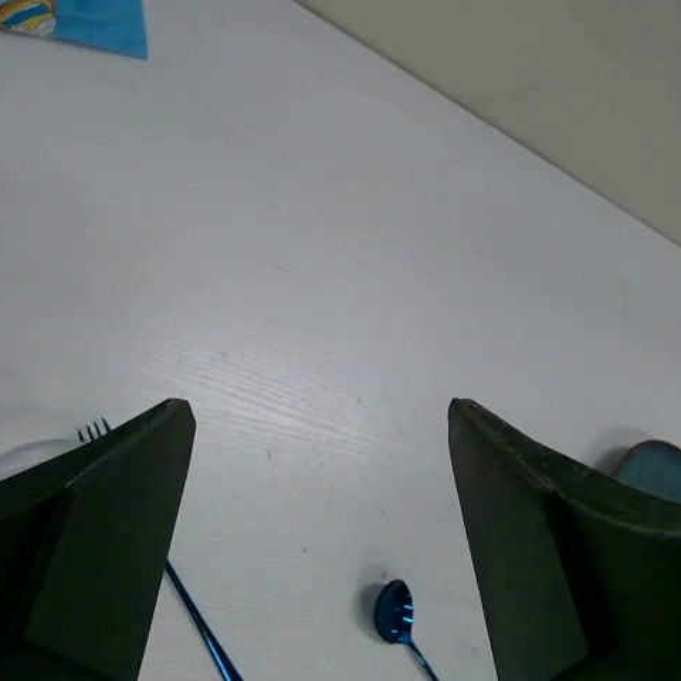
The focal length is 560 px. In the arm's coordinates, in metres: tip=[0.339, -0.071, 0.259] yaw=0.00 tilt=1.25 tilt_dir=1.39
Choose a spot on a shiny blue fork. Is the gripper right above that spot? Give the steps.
Shiny blue fork: at (223, 659)
Going straight down, the gripper lands at: (141, 479)
Error right in the picture ≈ 0.062 m
Error up in the picture ≈ -0.111 m
Picture right, in the arm's axes = (cos(yaw), sin(yaw)) = (cos(0.00), sin(0.00)) = (1.000, 0.000)
Picture up, in the arm's axes = (-sin(yaw), cos(yaw)) = (0.000, 1.000)
Move = error right · picture right + error up · picture up = 0.062 · (1.000, 0.000) + (-0.111) · (0.000, 1.000) = (0.062, -0.111) m
Goal = tip + move = (0.339, -0.071) + (0.062, -0.111) = (0.401, -0.182) m
Distance to move = √(0.062² + (-0.111)²) = 0.127 m
Lined up (within 0.02 m)? 0.127 ≥ 0.02, so no
